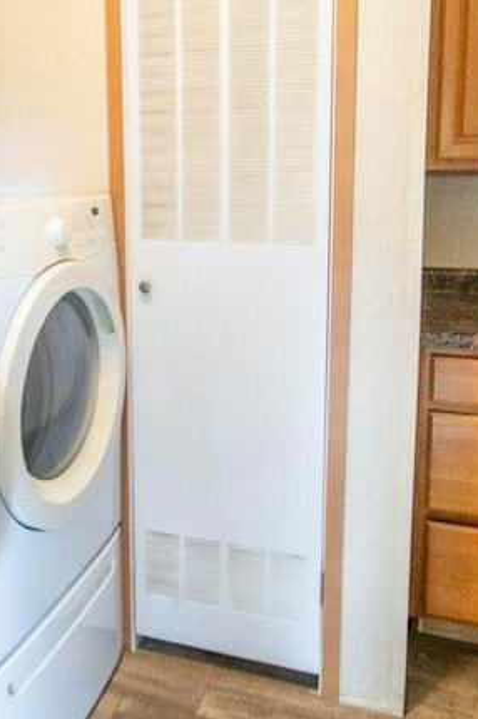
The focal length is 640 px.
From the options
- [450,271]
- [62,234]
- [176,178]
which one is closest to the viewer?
[62,234]

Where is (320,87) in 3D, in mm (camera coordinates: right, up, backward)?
(177, 608, -1372)

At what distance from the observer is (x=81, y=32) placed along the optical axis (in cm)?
144

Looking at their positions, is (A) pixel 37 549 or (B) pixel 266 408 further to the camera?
(B) pixel 266 408

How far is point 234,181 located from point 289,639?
1143mm

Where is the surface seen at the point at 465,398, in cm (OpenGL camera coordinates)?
(56, -7, -178)

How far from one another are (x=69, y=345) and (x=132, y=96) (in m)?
0.62

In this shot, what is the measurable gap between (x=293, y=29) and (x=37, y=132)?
692mm

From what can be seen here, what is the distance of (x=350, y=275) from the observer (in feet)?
4.85

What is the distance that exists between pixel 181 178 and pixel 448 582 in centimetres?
127

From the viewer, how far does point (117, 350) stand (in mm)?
1521

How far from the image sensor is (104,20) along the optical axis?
1.42 meters

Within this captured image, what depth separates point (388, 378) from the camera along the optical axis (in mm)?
1532

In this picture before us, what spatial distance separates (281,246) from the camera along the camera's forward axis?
149 cm

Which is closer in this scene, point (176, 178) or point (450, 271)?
point (176, 178)

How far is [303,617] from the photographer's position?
1.76 meters

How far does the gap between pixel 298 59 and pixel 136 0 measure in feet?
1.37

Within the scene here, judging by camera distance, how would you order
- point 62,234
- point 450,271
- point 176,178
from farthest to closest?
1. point 450,271
2. point 176,178
3. point 62,234

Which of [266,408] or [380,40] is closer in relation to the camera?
[380,40]

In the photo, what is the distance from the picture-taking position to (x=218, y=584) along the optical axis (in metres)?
1.78

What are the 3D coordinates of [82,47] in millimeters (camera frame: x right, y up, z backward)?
(-389, 780, -1454)

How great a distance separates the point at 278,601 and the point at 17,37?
158 centimetres

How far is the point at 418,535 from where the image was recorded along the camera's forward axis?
1.90m
